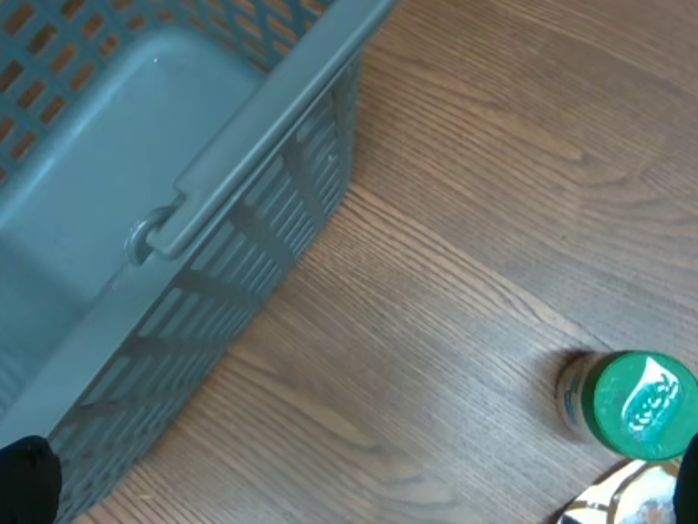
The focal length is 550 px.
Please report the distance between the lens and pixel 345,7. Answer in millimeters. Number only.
212

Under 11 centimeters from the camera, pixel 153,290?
no

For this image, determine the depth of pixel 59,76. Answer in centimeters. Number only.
42.3

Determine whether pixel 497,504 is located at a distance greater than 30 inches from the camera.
no

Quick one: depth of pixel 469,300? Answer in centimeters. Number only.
42.7

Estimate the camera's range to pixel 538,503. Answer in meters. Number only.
0.393

